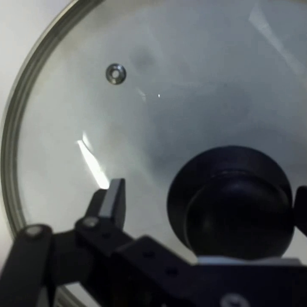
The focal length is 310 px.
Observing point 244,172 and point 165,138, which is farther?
point 165,138

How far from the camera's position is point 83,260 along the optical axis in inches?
4.51

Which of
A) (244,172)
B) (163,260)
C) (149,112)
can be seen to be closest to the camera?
(163,260)

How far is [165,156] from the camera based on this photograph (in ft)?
0.600

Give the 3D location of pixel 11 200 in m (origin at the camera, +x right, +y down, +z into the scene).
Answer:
(-0.085, 0.028, 0.187)

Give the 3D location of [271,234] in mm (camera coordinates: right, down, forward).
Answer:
(56, 39, 150)

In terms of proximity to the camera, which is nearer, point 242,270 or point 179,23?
point 242,270

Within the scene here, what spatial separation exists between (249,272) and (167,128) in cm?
10.0

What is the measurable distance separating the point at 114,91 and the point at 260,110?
82mm

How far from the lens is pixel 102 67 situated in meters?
0.171

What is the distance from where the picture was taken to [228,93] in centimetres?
17.3

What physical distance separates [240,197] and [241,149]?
33mm

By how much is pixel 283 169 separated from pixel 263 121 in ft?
0.105

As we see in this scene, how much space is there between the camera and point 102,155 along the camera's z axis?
0.601 ft

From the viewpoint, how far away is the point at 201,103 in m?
0.175

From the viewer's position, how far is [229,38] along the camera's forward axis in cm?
16.6

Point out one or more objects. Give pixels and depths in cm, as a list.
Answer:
- lid (200,119): 17.7 cm

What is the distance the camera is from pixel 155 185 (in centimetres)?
18.8
